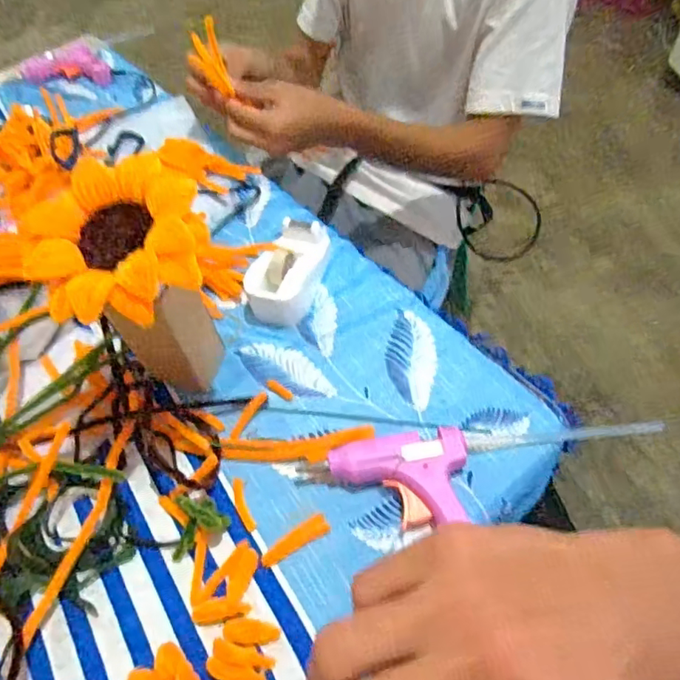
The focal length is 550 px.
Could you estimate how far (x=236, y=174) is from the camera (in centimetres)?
63.4

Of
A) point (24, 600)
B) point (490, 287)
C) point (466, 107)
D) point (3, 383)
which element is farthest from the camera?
point (490, 287)

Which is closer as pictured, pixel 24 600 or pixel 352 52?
pixel 24 600

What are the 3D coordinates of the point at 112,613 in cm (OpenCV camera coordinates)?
(-16.0, 19.2, 38.4)

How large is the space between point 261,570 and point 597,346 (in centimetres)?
111.0

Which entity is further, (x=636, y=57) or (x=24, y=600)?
(x=636, y=57)

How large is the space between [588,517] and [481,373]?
31.18 inches

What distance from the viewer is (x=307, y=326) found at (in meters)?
0.500

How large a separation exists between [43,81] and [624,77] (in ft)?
7.480

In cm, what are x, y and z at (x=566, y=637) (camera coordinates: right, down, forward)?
(7.4, 9.8, 17.9)

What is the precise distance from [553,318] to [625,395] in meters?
0.249

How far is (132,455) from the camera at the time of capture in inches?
17.17

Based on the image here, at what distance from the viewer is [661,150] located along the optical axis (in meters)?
1.790

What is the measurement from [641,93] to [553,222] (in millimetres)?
1042

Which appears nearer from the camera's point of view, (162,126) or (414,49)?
(162,126)

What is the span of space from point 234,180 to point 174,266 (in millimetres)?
330

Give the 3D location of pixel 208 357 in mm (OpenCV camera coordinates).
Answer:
(-110, 15, 458)

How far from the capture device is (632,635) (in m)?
0.194

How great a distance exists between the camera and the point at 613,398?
4.032 ft

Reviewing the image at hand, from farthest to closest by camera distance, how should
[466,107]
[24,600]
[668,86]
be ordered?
1. [668,86]
2. [466,107]
3. [24,600]

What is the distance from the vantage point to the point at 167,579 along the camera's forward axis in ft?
1.295

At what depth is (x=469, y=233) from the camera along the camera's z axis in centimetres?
94.5

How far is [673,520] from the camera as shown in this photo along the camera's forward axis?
105.8 centimetres
